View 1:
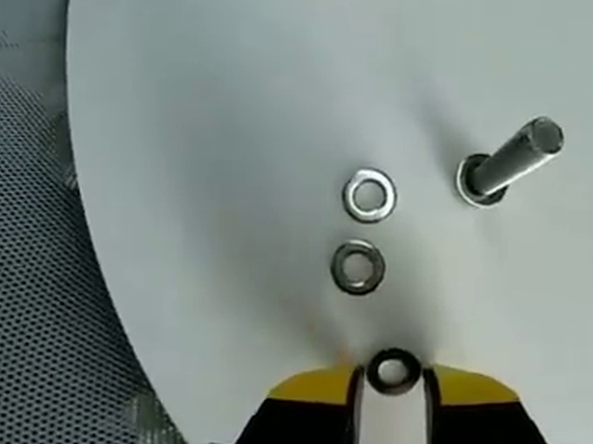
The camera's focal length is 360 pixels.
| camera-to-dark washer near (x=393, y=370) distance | 5 in. |
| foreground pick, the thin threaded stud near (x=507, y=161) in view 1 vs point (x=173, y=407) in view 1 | The thin threaded stud near (x=507, y=161) in view 1. |
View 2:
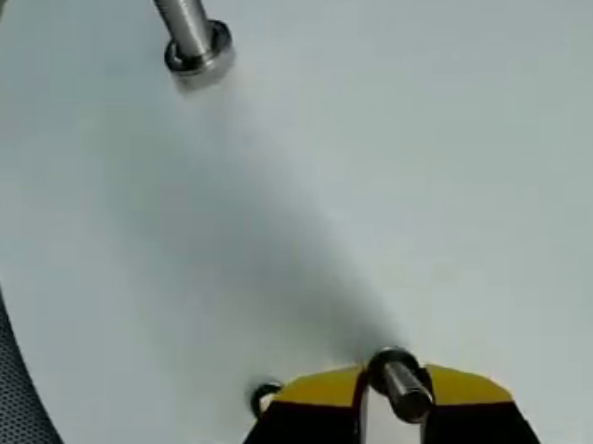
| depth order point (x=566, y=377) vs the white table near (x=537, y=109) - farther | The white table near (x=537, y=109). |
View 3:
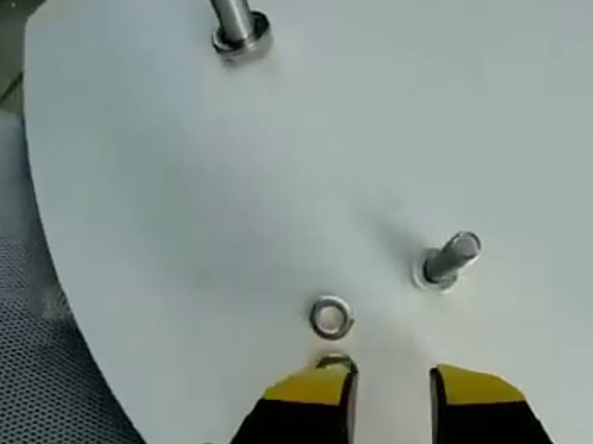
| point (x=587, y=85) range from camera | 7 in. |
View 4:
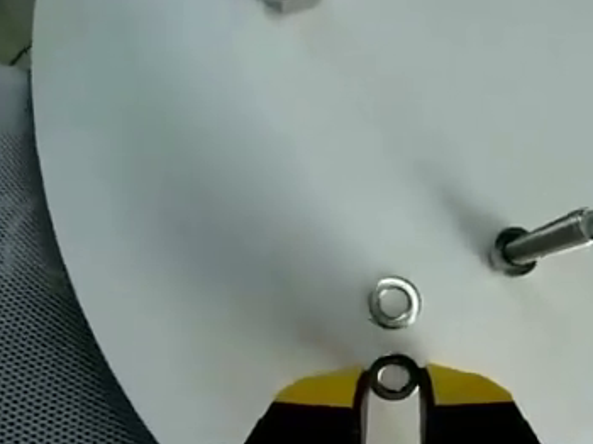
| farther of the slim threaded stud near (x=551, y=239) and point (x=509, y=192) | Point (x=509, y=192). |
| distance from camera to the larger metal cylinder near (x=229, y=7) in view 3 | 7 in. |
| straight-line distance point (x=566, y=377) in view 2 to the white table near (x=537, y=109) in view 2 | 6 in. |
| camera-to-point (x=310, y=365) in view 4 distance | 5 in. |
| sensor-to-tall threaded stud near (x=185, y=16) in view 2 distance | 5 in. |
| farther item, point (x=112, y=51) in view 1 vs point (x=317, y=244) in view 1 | Point (x=112, y=51) in view 1. |
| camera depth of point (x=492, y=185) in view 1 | 4 in. |
